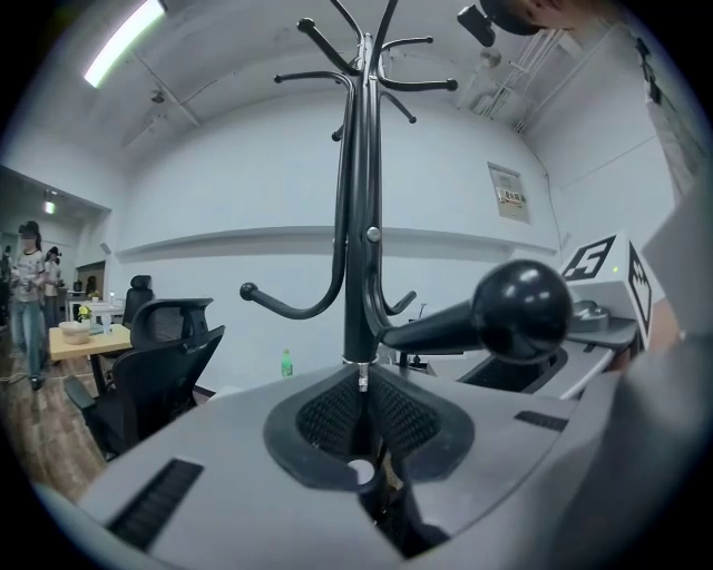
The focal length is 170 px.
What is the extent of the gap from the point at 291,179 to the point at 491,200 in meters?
1.553

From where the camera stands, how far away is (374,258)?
135mm

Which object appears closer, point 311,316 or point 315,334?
point 311,316

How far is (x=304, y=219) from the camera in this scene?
103.9cm

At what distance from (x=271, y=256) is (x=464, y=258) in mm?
1453

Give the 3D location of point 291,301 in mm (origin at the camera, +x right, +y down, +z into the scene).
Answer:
(-481, 129, 1132)

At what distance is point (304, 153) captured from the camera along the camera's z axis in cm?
107.0

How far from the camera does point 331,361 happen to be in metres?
1.094

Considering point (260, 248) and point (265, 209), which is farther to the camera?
point (260, 248)

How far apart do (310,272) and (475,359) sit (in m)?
1.091

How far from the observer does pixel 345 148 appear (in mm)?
154

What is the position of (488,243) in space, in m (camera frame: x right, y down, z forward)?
(1.029, -0.318, 1.133)

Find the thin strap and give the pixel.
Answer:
[361, 382]

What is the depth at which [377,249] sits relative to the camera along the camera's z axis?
0.136 meters

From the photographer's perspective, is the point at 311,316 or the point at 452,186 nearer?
the point at 311,316

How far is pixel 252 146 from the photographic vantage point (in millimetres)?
1077

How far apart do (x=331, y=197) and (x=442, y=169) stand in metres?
0.875

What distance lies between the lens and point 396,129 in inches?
42.61
